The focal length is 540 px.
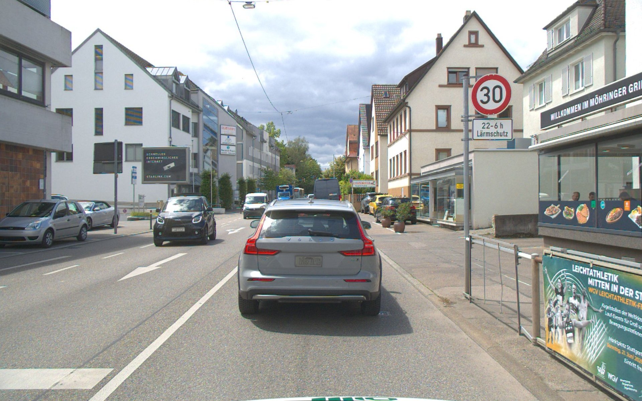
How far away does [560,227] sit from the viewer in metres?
14.4

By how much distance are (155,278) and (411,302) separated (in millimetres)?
4955

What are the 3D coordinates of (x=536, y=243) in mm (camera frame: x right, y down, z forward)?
(6390, 1352, 16438)

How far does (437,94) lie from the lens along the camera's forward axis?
1469 inches

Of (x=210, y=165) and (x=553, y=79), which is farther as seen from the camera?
(x=210, y=165)

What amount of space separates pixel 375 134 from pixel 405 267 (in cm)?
4637

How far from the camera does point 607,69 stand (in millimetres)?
22942

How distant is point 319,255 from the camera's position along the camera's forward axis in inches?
246

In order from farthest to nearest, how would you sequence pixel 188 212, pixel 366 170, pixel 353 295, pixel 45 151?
pixel 366 170
pixel 45 151
pixel 188 212
pixel 353 295

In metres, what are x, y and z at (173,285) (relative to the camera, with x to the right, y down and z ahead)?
(-2.61, 1.43, 9.21)

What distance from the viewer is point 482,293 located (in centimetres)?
842

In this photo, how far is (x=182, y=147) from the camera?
177ft

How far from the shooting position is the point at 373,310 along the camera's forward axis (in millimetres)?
6949

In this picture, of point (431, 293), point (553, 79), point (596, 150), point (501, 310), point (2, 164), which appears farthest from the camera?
point (553, 79)

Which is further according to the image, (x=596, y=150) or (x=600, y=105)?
(x=596, y=150)

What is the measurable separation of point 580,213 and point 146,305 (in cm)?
1058

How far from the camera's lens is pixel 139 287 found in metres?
9.19

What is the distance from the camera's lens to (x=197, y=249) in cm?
1596

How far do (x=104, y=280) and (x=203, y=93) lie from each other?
52.5 m

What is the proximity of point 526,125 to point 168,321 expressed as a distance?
28.7 m

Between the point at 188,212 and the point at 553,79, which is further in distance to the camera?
the point at 553,79

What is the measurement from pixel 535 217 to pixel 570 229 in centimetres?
545

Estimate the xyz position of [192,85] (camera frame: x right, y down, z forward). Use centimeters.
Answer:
(-1499, -1201, 6065)
